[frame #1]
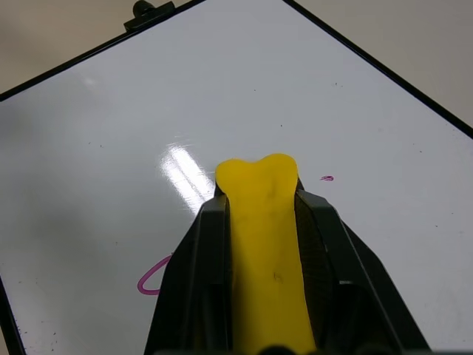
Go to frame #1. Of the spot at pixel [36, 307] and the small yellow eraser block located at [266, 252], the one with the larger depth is the spot at pixel [36, 307].
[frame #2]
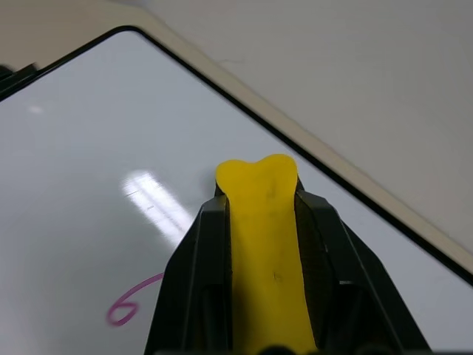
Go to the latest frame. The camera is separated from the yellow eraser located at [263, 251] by 9.2 cm.
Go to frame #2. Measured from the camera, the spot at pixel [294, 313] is 8.4 cm away.
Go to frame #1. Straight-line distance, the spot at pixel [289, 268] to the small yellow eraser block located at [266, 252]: 0.8 cm.
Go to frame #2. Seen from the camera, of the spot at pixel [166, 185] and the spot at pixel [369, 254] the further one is the spot at pixel [166, 185].
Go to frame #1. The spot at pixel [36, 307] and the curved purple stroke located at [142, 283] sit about 4.3 cm from each other.
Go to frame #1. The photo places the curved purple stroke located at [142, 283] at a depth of 12.2 cm.
